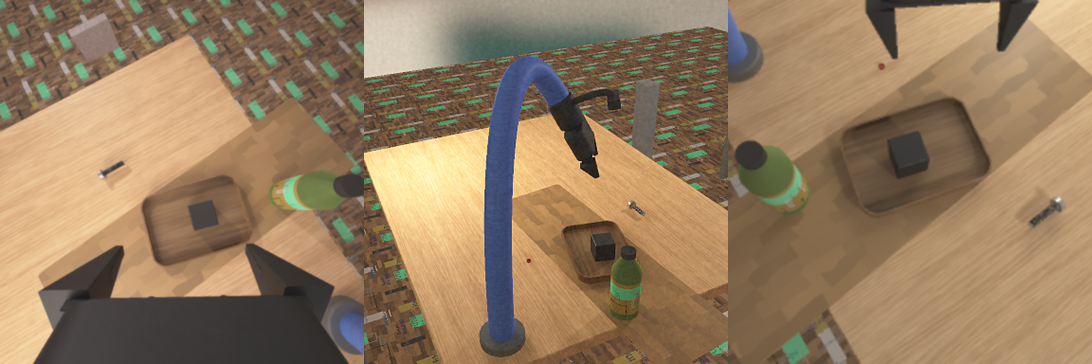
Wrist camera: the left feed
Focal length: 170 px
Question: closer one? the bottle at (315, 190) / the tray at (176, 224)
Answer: The bottle.

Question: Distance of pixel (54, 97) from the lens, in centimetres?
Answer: 137.3 cm.

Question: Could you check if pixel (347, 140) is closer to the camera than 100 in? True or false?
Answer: True.

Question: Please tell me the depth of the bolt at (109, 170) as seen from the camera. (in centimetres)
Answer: 36.7 cm.

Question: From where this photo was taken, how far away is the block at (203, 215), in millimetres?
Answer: 312 mm.

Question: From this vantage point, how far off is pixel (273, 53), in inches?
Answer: 54.9 in.

